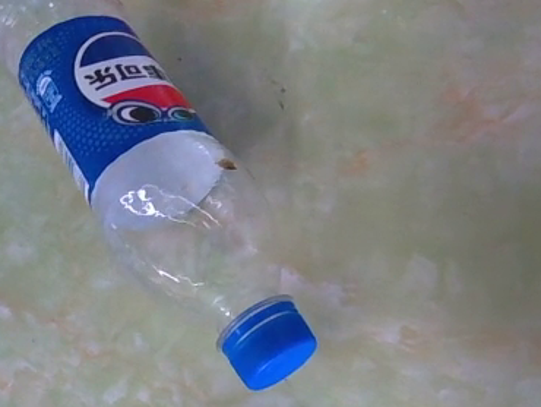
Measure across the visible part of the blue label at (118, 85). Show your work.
True span ≈ 5.2 cm
Edge pixels: (47, 126), (157, 63)
Apparent span = √((157 − 47)² + (126 − 63)²) = 127 px
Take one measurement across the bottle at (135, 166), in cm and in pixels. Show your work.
True span ≈ 5.3 cm
Edge pixels: (89, 201), (199, 119)
Apparent span = √((199 − 89)² + (201 − 119)²) = 137 px
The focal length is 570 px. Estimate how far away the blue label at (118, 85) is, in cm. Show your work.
Depth = focal length × true span / apparent span = 570 × 5.2 / 127 = 23.3 cm
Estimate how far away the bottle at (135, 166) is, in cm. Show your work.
Depth = focal length × true span / apparent span = 570 × 5.3 / 137 = 22.1 cm
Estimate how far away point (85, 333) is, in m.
0.264
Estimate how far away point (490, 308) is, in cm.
21.8
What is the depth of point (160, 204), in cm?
20.5
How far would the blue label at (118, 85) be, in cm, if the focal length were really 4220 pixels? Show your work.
Depth = focal length × true span / apparent span = 4220 × 5.2 / 127 = 172.8 cm
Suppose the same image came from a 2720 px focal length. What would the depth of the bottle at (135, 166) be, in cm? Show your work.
Depth = focal length × true span / apparent span = 2720 × 5.3 / 137 = 105.2 cm
